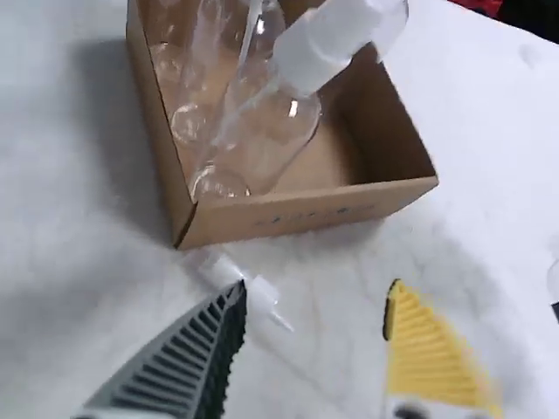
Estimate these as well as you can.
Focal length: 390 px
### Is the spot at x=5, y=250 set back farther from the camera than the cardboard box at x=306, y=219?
No.

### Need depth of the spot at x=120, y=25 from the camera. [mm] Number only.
264

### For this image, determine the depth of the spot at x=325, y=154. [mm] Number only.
280

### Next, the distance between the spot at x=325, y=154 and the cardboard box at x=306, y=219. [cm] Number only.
7.3

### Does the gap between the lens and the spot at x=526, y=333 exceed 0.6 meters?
No.

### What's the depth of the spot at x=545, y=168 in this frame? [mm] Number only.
392

